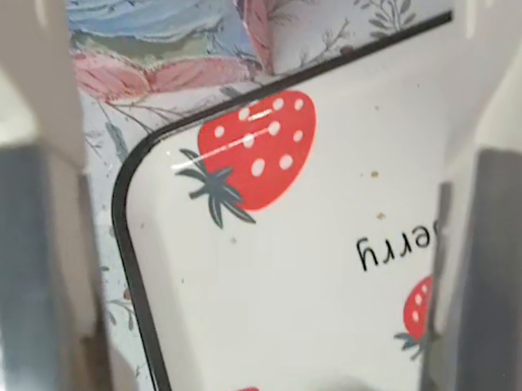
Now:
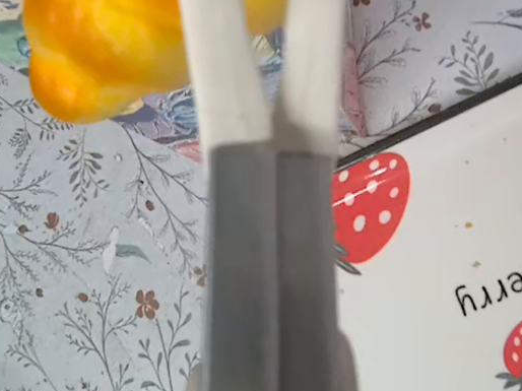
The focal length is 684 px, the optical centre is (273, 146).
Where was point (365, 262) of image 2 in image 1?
[261, 209]
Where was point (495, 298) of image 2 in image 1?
[398, 252]
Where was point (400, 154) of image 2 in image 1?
[306, 95]
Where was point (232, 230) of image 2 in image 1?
moved
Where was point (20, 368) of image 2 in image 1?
out of view
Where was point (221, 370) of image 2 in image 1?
moved
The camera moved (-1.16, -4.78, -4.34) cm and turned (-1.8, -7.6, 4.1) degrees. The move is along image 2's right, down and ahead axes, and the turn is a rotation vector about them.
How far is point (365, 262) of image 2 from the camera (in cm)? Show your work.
In image 1: (261, 209)
Lens distortion: small, but non-square pixels can throw off triangulation
Depth by eye: about 42.7 cm
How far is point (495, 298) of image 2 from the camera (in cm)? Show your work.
In image 1: (398, 252)
Lens distortion: small, but non-square pixels can throw off triangulation
Depth by eye: about 40.1 cm
